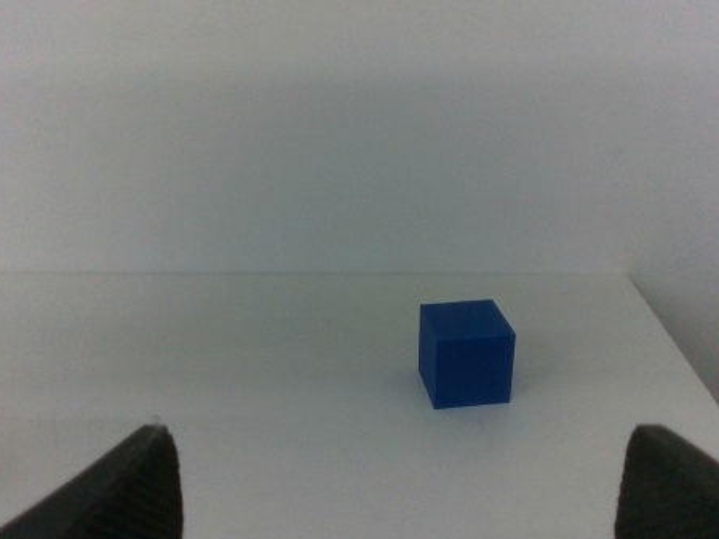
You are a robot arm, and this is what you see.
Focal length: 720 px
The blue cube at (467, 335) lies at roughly 43.9 cm from the camera.
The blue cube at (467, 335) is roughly 6.0 cm across.
